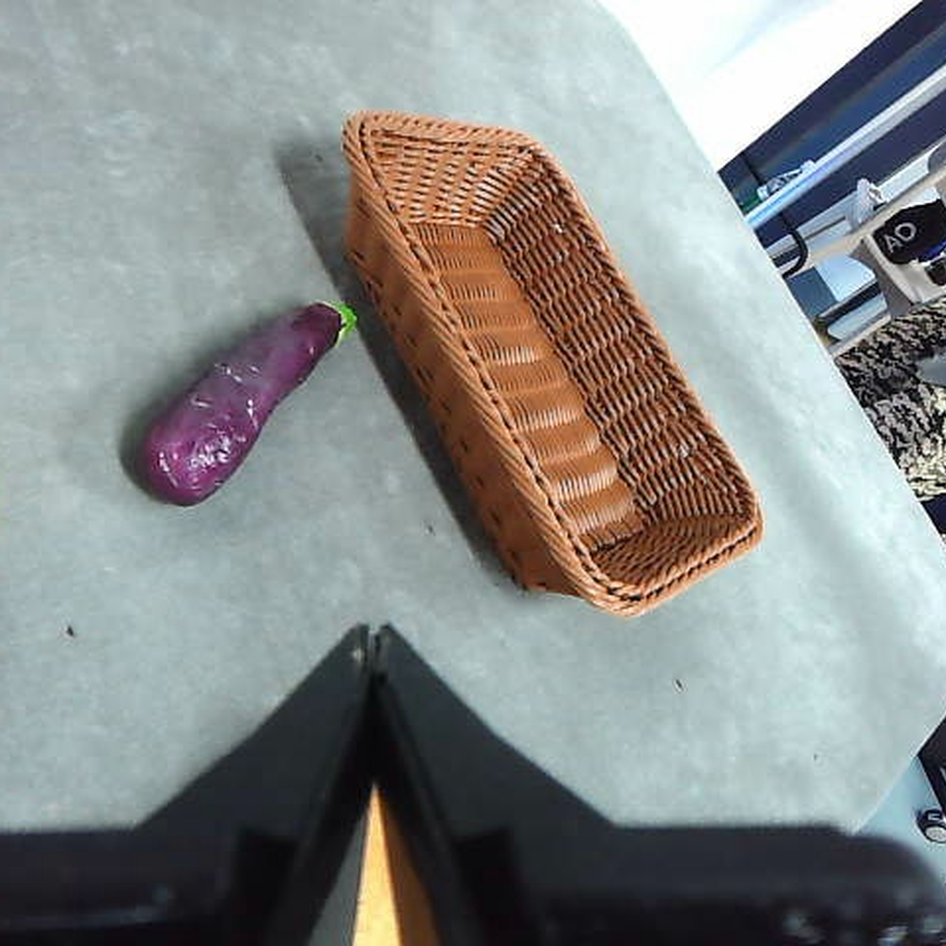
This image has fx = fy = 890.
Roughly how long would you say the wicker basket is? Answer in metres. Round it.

about 0.29 m

